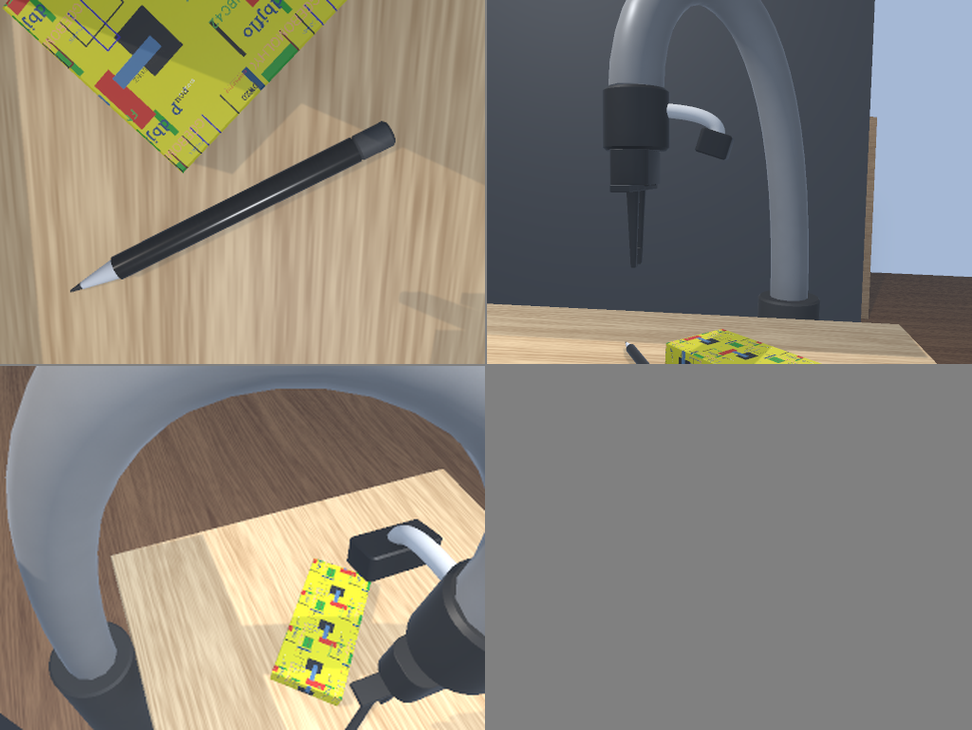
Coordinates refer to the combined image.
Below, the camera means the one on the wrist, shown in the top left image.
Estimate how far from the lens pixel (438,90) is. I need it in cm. 20.9 cm.
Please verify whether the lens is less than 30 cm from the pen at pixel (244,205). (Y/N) Y
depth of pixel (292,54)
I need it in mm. It's 182 mm away.
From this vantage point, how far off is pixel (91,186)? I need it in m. It's 0.213 m away.
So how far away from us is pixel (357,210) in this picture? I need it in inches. About 8.6 in.
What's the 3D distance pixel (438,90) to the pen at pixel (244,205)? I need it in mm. I get 82 mm.
